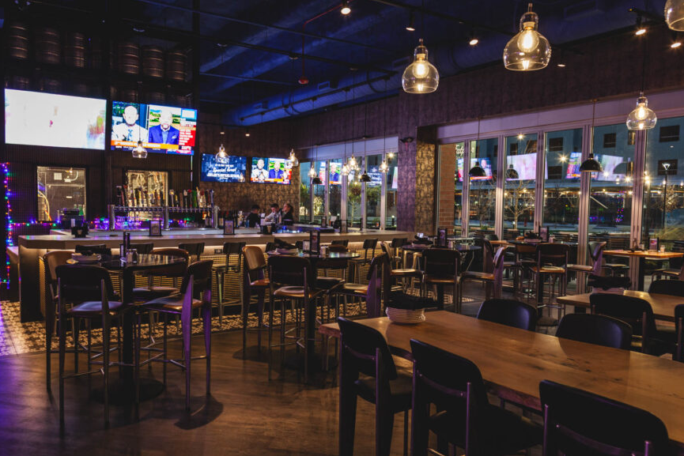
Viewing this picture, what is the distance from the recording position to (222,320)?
6.60m

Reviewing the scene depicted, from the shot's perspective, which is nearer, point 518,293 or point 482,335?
point 482,335

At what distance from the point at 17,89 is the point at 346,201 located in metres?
9.05

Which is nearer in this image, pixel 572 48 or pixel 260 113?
pixel 572 48

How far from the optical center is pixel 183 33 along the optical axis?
7316 millimetres

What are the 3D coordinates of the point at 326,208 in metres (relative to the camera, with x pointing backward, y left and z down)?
(-15.34, 0.48, -0.60)

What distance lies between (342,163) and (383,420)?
12.7m

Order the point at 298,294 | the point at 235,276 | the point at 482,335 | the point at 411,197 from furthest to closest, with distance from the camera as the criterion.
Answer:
the point at 411,197
the point at 235,276
the point at 298,294
the point at 482,335

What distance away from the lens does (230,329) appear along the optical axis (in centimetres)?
615

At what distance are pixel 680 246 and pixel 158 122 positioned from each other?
8750mm

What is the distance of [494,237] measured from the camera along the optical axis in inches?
424

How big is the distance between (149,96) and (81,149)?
151 cm

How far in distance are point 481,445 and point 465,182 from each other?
9912 millimetres

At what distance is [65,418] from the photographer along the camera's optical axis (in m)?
3.48

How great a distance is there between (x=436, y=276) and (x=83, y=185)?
624 centimetres

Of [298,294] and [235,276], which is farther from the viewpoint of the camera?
[235,276]

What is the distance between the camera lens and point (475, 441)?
1.95 m

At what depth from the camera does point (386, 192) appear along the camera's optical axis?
13532 millimetres

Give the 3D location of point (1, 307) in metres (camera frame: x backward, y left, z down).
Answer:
(-7.23, 5.12, 1.19)

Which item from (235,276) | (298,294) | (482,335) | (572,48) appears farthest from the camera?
(572,48)

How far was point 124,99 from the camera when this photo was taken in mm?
8433

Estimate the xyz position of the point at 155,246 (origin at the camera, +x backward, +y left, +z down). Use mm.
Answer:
(-6256, 2388, 243)

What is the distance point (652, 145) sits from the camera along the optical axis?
8459mm
